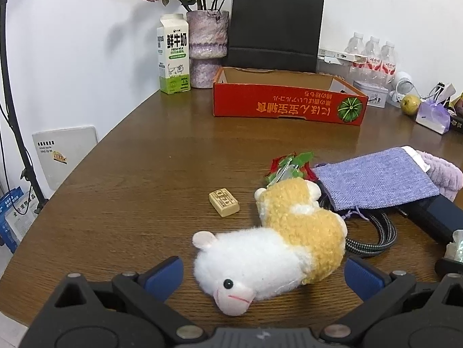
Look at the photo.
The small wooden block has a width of 0.9 in.
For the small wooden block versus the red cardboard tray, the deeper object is the red cardboard tray.
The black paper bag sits 23.2 in from the camera.
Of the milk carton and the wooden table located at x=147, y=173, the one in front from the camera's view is the wooden table.
